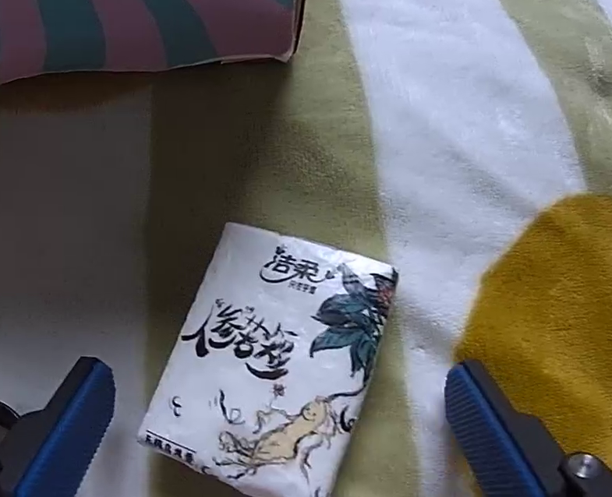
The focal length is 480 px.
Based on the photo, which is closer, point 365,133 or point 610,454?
point 610,454

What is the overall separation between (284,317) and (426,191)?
0.202 feet

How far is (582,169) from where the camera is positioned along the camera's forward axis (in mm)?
139

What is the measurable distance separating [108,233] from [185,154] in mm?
35

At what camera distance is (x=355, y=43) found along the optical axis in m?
0.164

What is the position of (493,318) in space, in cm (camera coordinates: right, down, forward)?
(5.2, 2.0, 12.6)

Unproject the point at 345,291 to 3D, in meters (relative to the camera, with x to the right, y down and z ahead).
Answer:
(0.009, 0.010, 0.111)

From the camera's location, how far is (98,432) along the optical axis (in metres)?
0.099

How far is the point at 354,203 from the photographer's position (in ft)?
0.464

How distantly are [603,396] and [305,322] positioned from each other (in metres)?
0.092

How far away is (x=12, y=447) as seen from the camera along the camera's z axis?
0.235ft

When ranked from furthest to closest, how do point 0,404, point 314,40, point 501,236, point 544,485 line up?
point 314,40 > point 501,236 > point 0,404 > point 544,485

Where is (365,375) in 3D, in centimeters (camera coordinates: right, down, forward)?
(1.4, 2.9, 10.6)

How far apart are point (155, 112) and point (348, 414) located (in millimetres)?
114

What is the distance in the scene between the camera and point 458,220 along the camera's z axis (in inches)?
5.39

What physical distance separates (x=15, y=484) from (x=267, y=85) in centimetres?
13.8

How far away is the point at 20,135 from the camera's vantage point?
14.8cm

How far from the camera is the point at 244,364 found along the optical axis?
105 mm

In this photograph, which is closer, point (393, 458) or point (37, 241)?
point (393, 458)

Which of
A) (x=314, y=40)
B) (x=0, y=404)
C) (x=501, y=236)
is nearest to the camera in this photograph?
(x=0, y=404)

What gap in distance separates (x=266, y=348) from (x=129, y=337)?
0.048m

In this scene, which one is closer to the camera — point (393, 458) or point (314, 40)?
point (393, 458)

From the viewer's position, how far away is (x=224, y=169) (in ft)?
0.481
